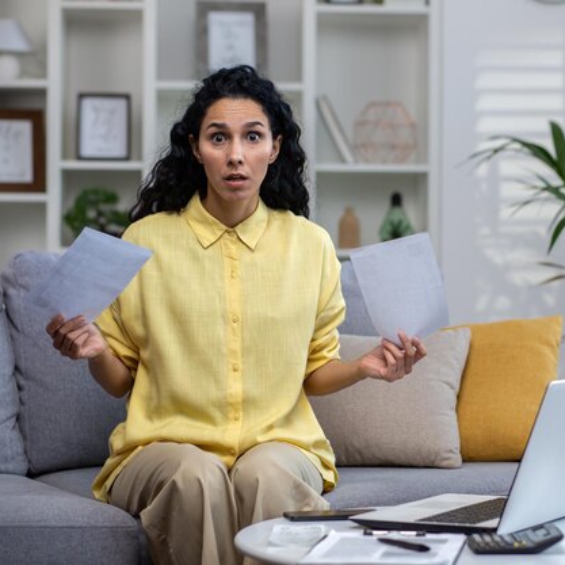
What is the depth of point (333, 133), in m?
4.37
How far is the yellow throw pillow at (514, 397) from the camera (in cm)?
297.7
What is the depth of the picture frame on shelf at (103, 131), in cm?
440.2
